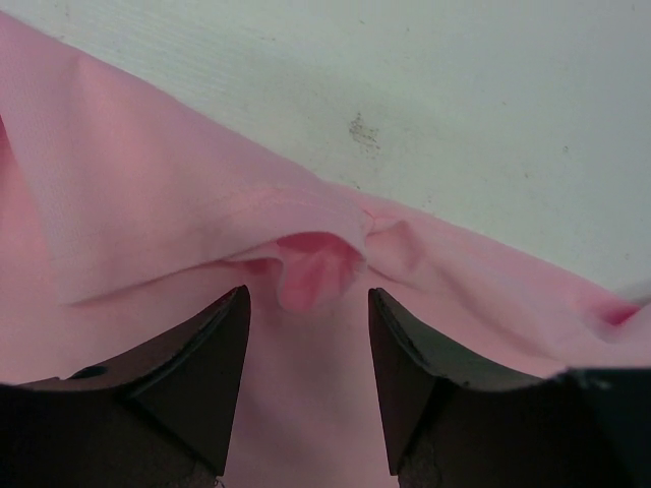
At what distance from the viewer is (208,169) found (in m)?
0.145

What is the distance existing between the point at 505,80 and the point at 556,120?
0.147ft

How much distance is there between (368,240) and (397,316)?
79 mm

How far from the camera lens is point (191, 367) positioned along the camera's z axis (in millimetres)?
85

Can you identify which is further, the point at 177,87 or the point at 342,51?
the point at 342,51

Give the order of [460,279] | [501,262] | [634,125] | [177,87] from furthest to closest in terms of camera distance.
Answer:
[634,125], [501,262], [460,279], [177,87]

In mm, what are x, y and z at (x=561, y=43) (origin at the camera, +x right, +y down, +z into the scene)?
(152, -131, 252)

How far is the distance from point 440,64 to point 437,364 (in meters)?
0.191

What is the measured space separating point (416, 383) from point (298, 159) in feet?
0.431

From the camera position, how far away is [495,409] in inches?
1.72

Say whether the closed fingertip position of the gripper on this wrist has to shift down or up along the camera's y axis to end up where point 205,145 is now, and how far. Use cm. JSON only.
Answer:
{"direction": "up", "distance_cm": 5.6}

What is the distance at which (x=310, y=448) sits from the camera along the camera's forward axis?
0.179 meters

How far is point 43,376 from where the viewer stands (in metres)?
0.145

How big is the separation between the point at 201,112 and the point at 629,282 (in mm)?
280

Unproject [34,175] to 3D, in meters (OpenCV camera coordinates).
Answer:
(-0.098, -0.025, 0.134)

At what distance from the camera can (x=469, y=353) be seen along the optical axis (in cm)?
8.6

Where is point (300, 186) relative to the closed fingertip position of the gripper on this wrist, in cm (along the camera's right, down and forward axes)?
(-0.4, -4.2, 1.1)

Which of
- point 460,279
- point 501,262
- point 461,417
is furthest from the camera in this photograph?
point 501,262

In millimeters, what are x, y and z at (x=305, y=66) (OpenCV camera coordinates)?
(-8, -86, 188)

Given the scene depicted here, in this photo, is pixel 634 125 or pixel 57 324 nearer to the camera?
pixel 57 324

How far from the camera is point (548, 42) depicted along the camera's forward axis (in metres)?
0.248

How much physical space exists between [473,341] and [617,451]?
7.44 inches

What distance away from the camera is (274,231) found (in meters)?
0.145

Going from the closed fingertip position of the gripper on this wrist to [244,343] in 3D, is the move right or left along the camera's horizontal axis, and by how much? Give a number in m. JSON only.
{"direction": "left", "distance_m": 0.022}

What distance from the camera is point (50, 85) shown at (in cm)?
13.9

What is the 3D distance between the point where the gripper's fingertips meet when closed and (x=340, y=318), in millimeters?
42

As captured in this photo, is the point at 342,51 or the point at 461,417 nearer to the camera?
the point at 461,417
